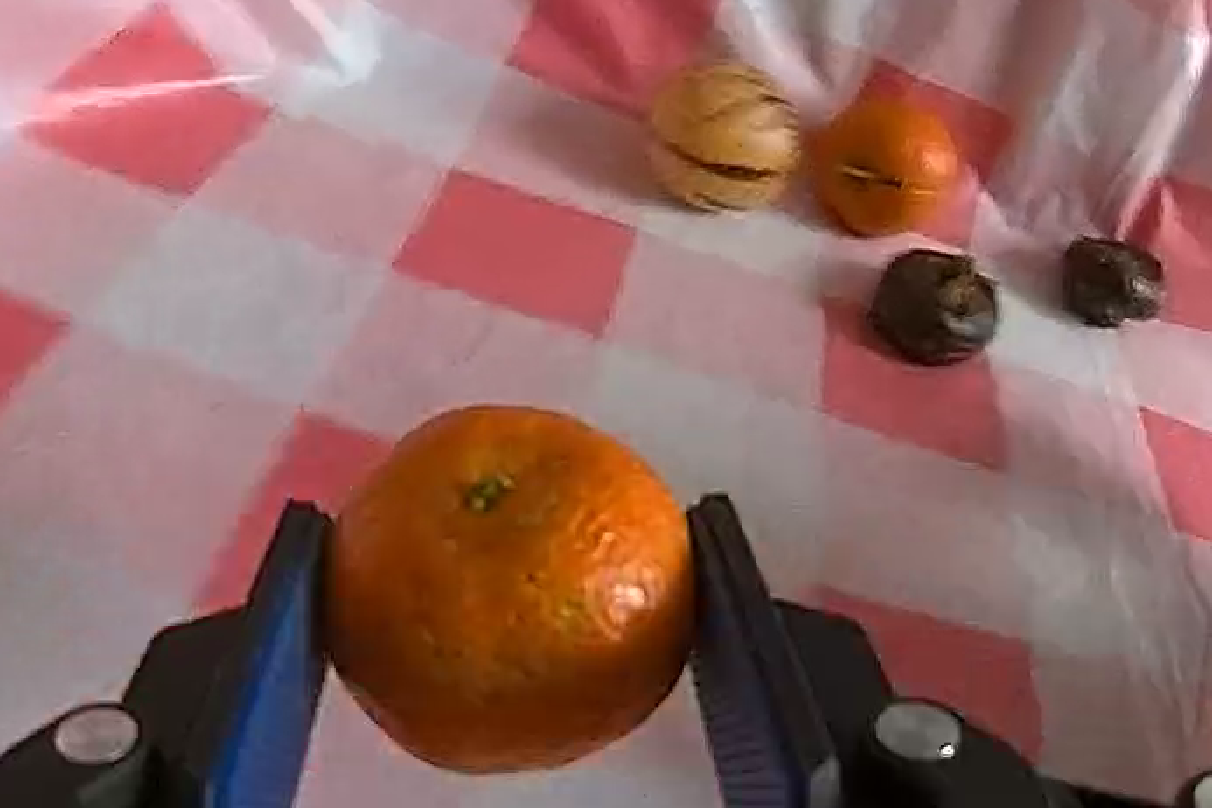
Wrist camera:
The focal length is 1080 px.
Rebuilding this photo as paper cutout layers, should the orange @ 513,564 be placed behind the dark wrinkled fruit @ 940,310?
no
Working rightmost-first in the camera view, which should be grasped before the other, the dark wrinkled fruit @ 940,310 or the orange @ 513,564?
the dark wrinkled fruit
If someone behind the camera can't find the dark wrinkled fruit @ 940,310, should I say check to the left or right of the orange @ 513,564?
right
